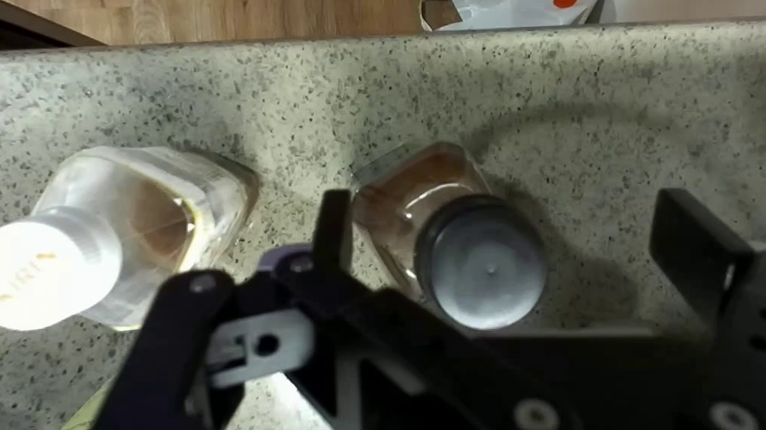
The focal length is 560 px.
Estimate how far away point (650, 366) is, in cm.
8.9
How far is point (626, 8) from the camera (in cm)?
101.5
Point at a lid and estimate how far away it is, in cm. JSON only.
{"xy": [45, 264], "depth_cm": 14.9}
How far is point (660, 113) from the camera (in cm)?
40.3
